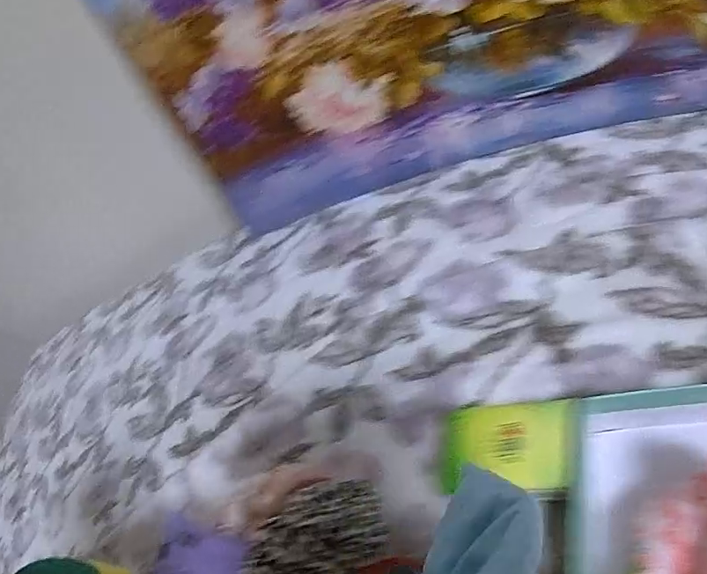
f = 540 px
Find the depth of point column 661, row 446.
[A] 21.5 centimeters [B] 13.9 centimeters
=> A
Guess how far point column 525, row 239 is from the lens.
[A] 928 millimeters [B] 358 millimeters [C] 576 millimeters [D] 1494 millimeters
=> B
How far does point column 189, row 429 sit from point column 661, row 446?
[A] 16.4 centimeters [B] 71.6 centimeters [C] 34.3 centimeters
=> C
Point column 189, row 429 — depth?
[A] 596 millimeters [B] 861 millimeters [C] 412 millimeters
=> C
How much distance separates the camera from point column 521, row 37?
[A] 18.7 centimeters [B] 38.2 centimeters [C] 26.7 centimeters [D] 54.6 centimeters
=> B
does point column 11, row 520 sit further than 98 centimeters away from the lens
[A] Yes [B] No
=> B
